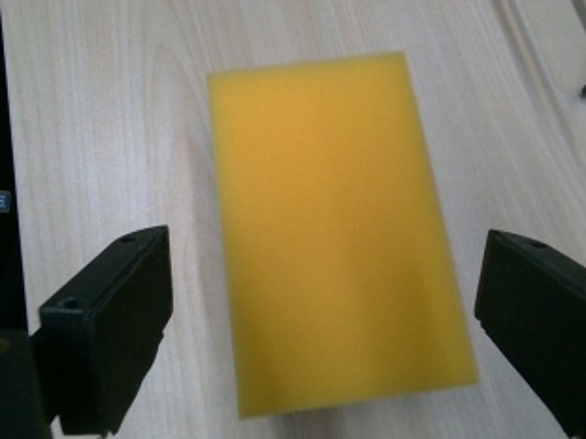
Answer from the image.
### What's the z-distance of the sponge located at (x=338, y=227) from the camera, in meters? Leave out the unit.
0.128

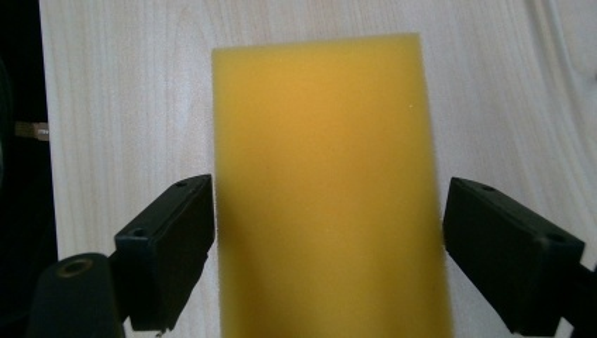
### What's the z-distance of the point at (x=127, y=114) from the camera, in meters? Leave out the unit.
0.137

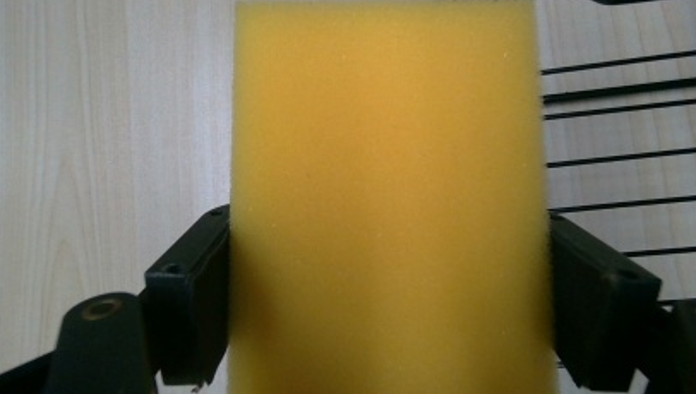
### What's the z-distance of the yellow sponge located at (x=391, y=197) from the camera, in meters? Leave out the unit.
0.067

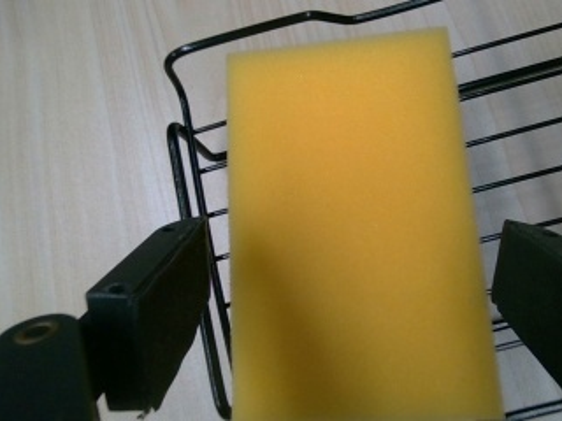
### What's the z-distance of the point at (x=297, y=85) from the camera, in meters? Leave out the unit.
0.115

